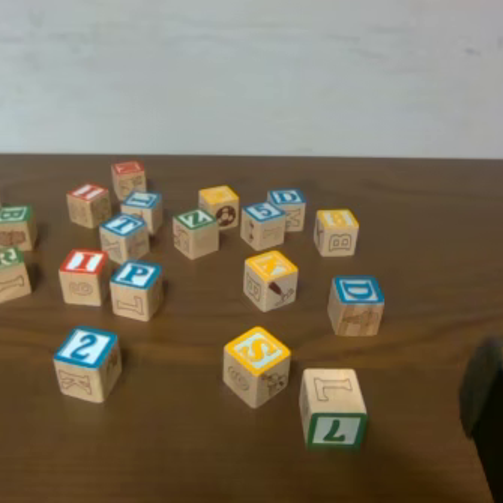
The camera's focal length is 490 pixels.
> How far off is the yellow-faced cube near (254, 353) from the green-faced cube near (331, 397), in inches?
1.9
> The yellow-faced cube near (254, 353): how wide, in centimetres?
4.0
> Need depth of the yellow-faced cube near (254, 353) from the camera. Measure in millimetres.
282
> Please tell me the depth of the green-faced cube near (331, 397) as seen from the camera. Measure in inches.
10.2
